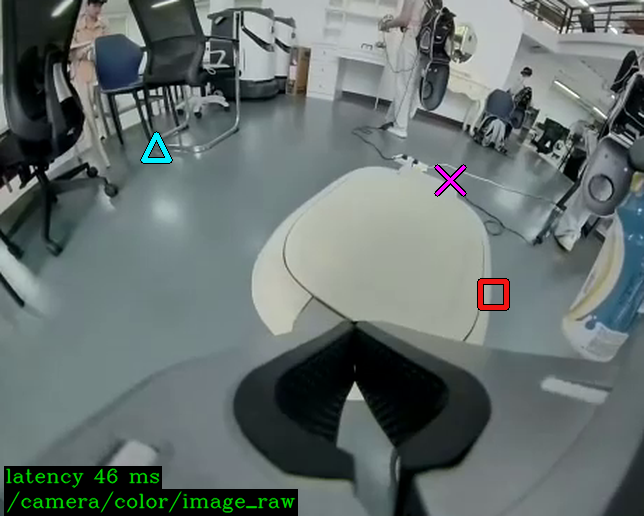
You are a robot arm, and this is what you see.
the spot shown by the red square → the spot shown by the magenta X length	885 mm
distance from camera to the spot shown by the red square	650 mm
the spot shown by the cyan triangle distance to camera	1154 mm
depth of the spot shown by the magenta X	1192 mm
